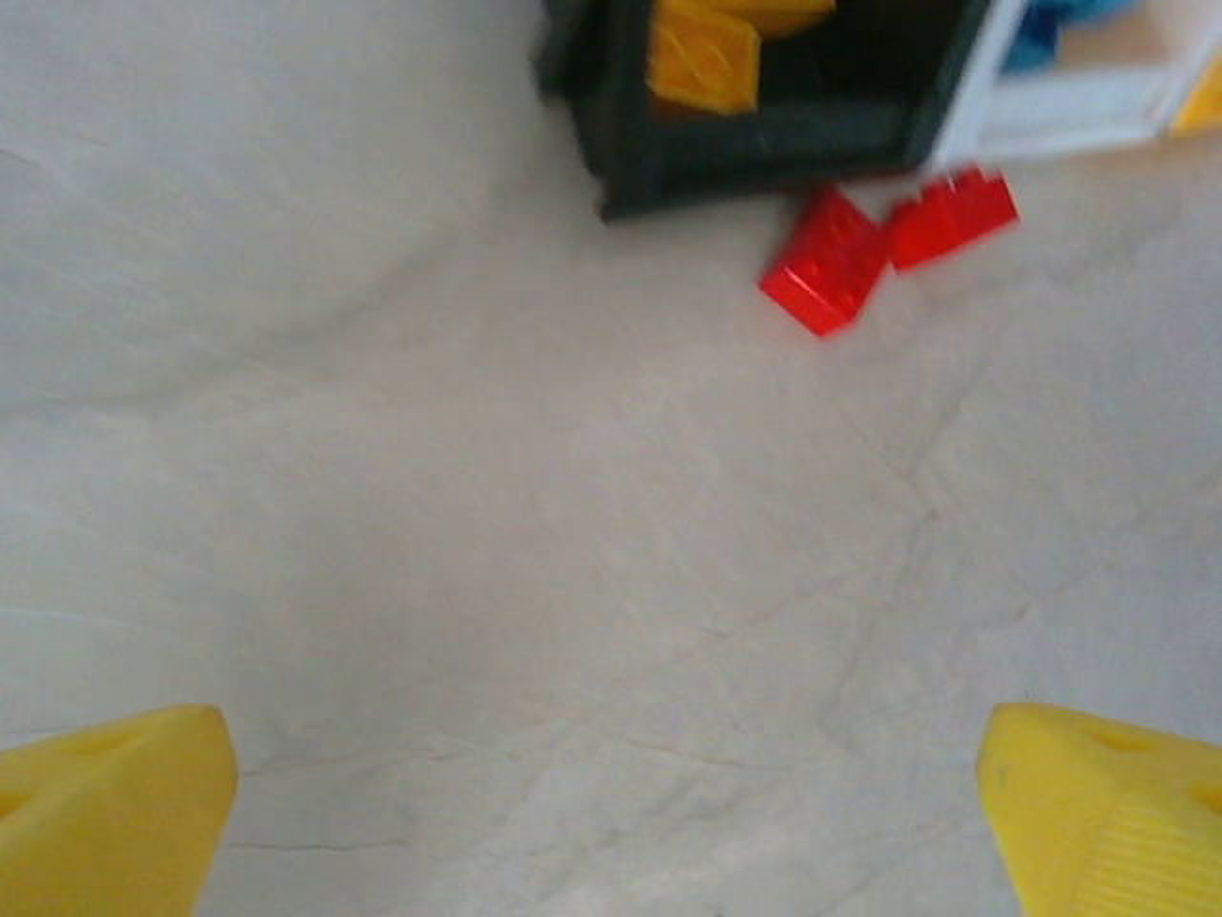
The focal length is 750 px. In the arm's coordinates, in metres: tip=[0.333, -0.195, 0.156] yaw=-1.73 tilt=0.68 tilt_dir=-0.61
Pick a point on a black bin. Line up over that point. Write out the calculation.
Black bin: at (875, 62)
Spot straight below the gripper: (450, 647)
Offset right in the picture ≈ 0.132 m
Offset up in the picture ≈ 0.190 m
Picture right, in the arm's axes = (cos(yaw), sin(yaw)) = (cos(-1.73), sin(-1.73)) = (-0.159, -0.987)
Picture up, in the arm's axes = (-sin(yaw), cos(yaw)) = (0.987, -0.159)
Move = offset right × picture right + offset up × picture up = 0.132 × (-0.159, -0.987) + 0.190 × (0.987, -0.159) = (0.167, -0.160) m
Goal = tip + move = (0.333, -0.195) + (0.167, -0.160) = (0.500, -0.355) m
Length of the move = √(0.167² + (-0.160)²) = 0.231 m
Already lined up (within 0.02 m)? 0.231 ≥ 0.02, so no
